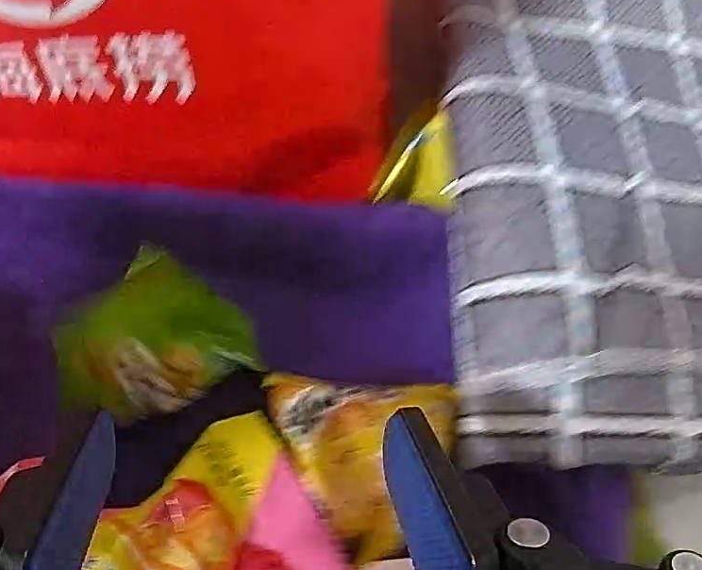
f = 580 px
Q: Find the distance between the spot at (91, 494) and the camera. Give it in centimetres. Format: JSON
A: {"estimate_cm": 8.9}
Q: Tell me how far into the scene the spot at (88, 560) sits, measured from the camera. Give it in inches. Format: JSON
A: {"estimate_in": 4.9}
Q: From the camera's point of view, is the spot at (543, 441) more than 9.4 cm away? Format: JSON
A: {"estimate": true}
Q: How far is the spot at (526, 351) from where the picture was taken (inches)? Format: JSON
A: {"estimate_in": 6.6}
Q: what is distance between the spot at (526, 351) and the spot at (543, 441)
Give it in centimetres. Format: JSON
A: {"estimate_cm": 2.7}
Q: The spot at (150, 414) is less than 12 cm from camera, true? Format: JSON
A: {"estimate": false}
